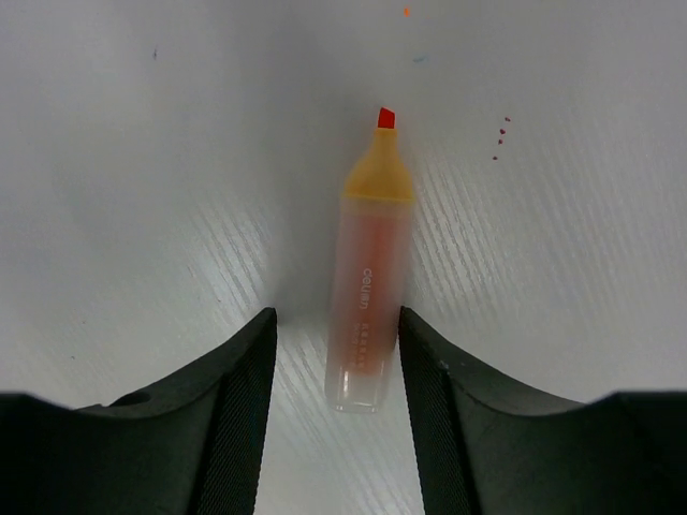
lens-to-spot at 394,56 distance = 5.1 in.
the spot at 296,118 z-depth = 5.3 in.
which farther the spot at 48,399 or the spot at 574,142 = The spot at 48,399.
camera proximity the spot at 543,150 vs the spot at 125,365 = The spot at 543,150.
depth reading for the spot at 321,31 = 5.0 in.
